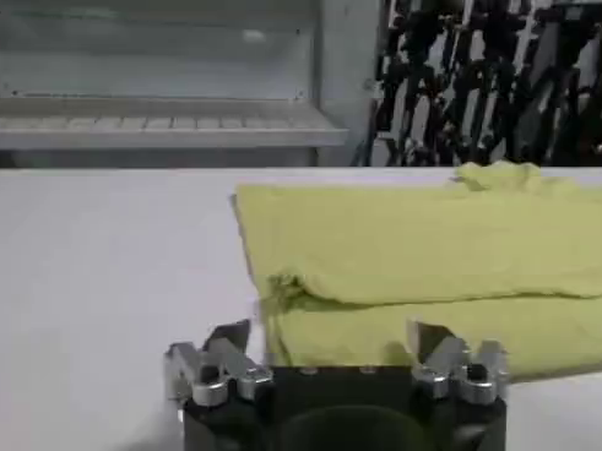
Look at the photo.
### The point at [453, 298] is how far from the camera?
Estimated at 29.0 cm.

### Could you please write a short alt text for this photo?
A robot gripper faces a partly folded cloth lying on a white table.

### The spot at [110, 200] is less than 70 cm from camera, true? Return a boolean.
true

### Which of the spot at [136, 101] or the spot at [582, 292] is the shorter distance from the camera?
The spot at [582, 292] is closer to the camera.

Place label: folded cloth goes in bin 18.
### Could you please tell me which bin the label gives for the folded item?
Bin 18

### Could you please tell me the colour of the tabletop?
White

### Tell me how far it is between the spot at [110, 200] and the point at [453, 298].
They're about 34.1 cm apart.

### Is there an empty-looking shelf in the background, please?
Yes, there is an empty-looking shelf in the background at the upper left.

